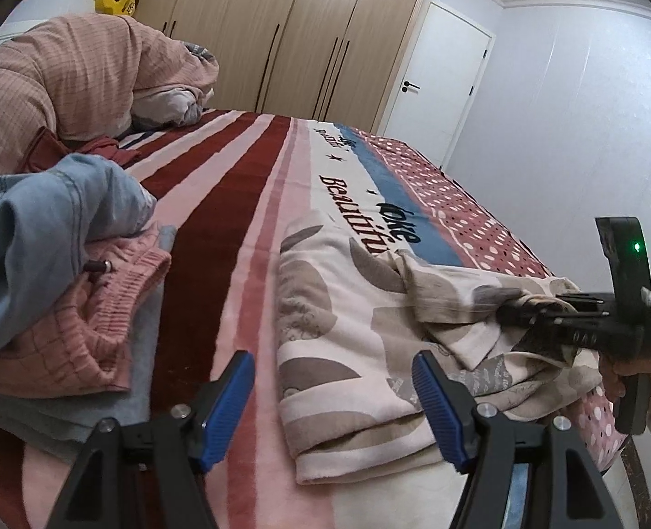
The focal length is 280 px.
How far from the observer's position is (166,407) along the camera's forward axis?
13.2 cm

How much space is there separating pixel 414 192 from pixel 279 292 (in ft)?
1.659

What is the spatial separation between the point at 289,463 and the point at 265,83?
6.876 feet

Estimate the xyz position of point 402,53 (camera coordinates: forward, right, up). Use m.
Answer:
(1.596, 0.551, 1.578)

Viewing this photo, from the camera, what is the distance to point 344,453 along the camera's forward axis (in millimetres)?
115

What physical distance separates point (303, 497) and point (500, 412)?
4.63 inches

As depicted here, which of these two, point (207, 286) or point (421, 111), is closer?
point (207, 286)

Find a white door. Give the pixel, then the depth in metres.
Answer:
[442, 78], 2.175 metres

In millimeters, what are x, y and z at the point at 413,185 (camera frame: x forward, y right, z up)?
(673, 221, 203)

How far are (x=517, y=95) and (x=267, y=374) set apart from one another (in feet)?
9.134

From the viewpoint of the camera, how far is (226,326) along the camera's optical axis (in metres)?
0.194

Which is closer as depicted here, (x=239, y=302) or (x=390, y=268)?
(x=239, y=302)

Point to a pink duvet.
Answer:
(75, 73)

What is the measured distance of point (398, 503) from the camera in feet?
0.390

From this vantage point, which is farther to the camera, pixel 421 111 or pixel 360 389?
pixel 421 111

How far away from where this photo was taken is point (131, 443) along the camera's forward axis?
57mm

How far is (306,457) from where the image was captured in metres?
0.118

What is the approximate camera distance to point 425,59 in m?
2.053

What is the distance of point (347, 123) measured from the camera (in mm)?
1925
